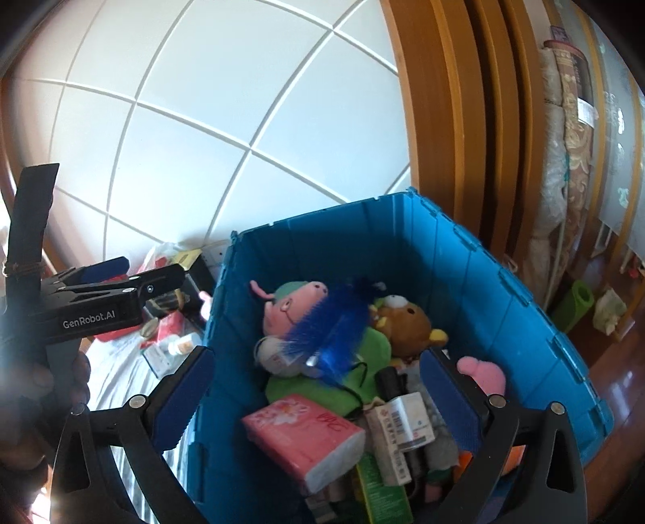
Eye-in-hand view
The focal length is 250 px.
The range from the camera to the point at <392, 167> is 67.9 cm.
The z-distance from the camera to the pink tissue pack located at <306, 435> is 21.0 cm.
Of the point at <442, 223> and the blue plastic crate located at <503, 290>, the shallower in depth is the blue plastic crate located at <503, 290>.
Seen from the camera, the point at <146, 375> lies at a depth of 61.7 cm.
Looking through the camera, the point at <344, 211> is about 51.3 cm away.
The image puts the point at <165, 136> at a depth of 54.8 cm.
